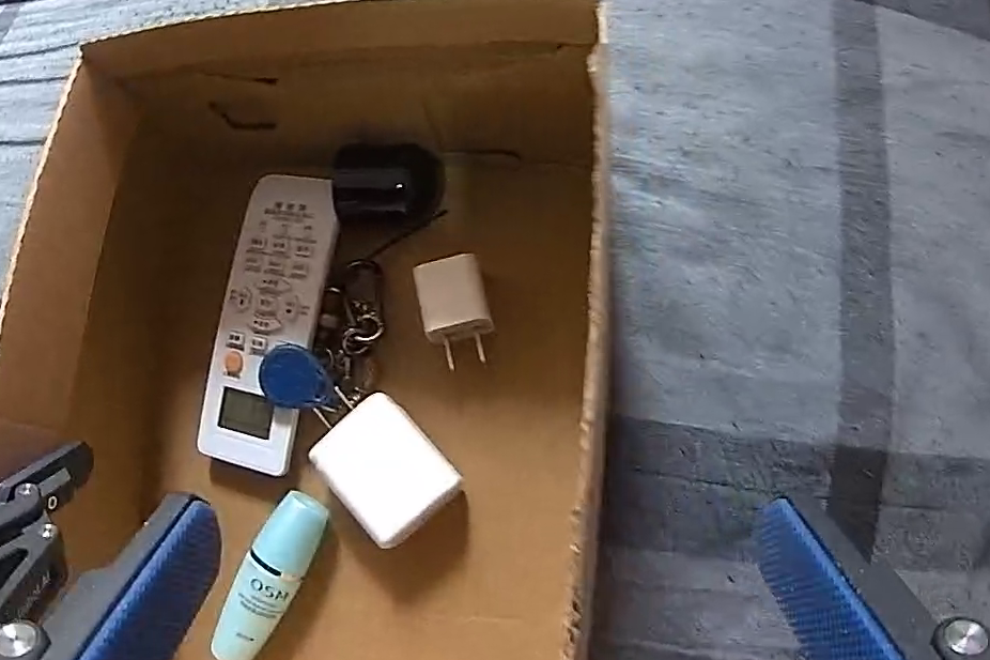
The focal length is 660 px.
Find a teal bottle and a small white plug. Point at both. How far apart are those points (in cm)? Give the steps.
Teal bottle: pixel (272, 583), depth ≈ 24.4 cm
Small white plug: pixel (453, 300), depth ≈ 26.6 cm
Difference across the image ≈ 13.9 cm
Depth difference = 26.6 - 24.4 = 2.2 cm
Straight-line distance = √(difference across the image² + depth difference²) = √(13.9² + 2.2²) = 14.1 cm
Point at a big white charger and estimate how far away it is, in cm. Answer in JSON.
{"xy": [386, 471], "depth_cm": 24.8}
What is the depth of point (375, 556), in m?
0.265
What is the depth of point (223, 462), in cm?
28.3
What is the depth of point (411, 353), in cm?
28.5
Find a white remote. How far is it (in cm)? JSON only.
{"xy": [272, 326], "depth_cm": 27.6}
